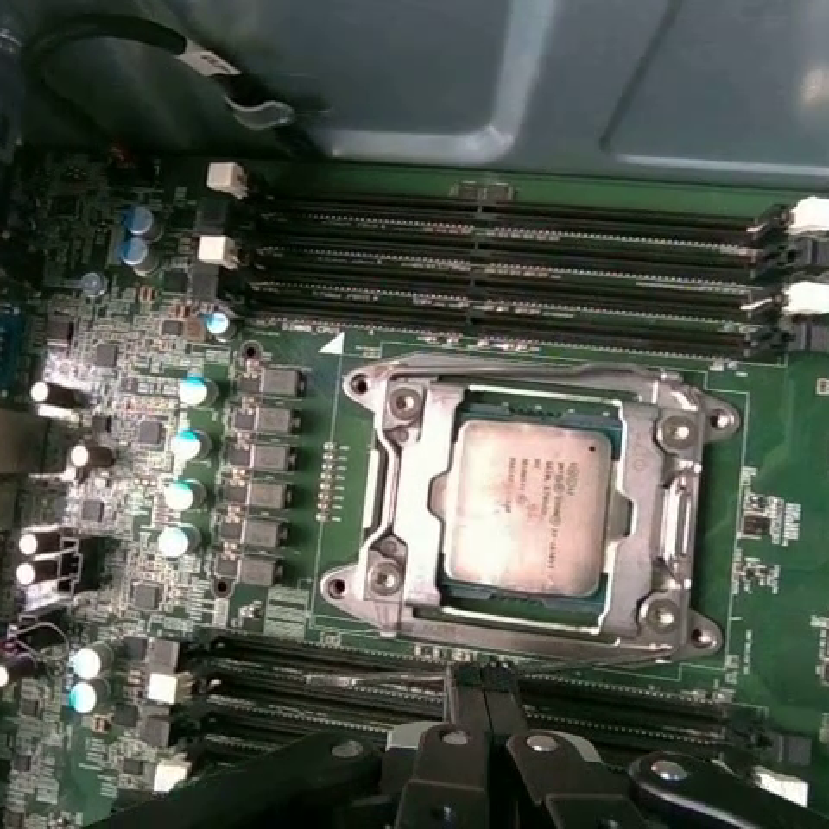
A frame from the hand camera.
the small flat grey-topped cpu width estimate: 4.0 cm
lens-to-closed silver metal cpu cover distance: 17.9 cm
